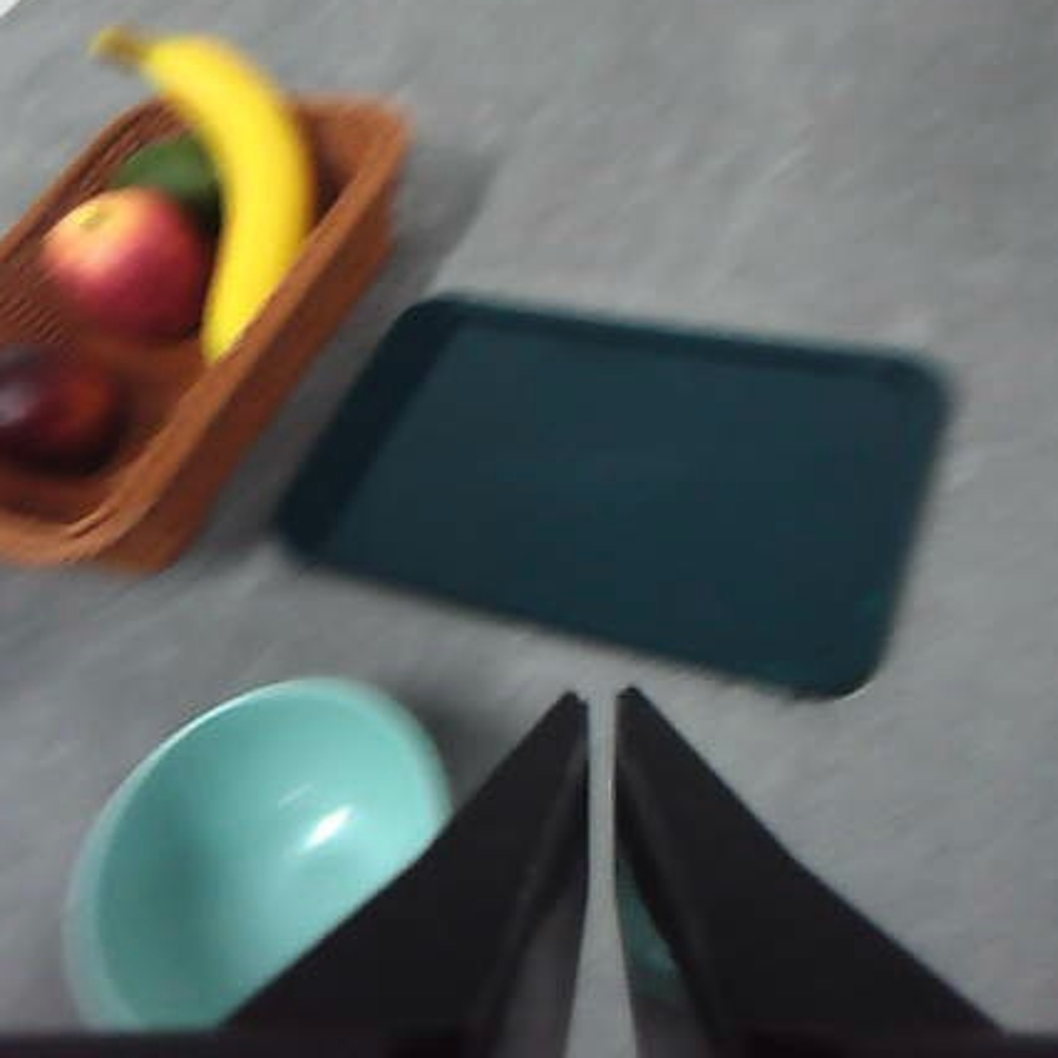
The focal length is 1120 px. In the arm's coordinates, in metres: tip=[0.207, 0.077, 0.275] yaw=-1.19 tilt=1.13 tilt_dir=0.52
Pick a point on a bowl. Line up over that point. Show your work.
Bowl: at (252, 858)
Going straight down, the gripper lands: below the image
Offset right in the image ~ -0.194 m
Offset up in the image ~ 0.105 m
Image right, in the arm's axes = (cos(yaw), sin(yaw)) = (cos(-1.19), sin(-1.19)) = (0.372, -0.928)
Image up, in the arm's axes = (-sin(yaw), cos(yaw)) = (0.928, 0.372)
Move = offset right * image right + offset up * image up = -0.194 * (0.372, -0.928) + 0.105 * (0.928, 0.372) = (0.025, 0.219) m
Target = tip + move = (0.207, 0.077) + (0.025, 0.219) = (0.232, 0.296) m
Length of the move = sqrt(0.025**2 + 0.219**2) = 0.220 m
Lined up to begin with (within 0.02 m)? 0.220 >= 0.02, so no
